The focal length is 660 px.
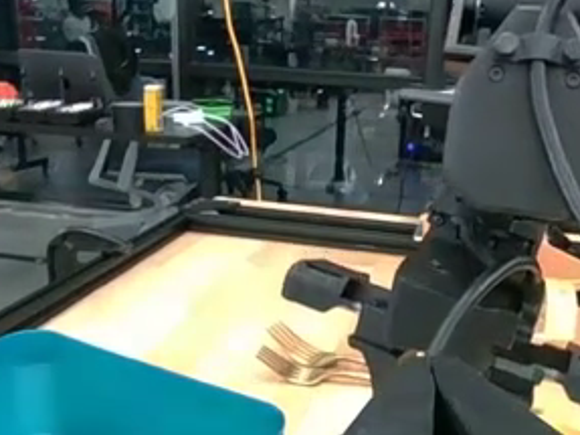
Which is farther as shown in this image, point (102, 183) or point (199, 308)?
point (102, 183)

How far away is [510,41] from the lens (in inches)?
9.72

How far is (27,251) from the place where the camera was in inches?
126.41

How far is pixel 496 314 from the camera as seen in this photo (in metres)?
0.273

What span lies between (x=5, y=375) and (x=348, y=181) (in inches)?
138.07

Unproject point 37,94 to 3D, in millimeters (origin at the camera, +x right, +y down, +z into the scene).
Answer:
(-865, -422, 2406)

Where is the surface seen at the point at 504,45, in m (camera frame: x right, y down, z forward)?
(0.082, -0.065, 0.247)

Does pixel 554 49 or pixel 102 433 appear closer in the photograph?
pixel 554 49

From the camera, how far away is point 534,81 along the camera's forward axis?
24.2cm

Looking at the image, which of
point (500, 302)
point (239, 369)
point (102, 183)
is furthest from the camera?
point (102, 183)

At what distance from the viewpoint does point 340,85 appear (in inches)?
144.47

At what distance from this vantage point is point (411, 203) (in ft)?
11.624

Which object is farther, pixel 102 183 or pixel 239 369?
pixel 102 183

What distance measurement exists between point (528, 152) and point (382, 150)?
11.825 ft

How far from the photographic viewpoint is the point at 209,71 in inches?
143.63

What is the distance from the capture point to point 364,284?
0.346 meters

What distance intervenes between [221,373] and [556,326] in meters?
0.267

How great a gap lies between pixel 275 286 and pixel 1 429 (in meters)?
0.318

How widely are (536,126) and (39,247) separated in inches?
129.98

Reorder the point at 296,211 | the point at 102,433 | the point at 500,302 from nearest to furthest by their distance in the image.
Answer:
the point at 500,302, the point at 102,433, the point at 296,211

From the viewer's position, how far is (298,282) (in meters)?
0.345

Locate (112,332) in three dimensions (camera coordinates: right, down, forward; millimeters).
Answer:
(-145, 96, 552)

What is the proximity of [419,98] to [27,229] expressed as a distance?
2823 mm
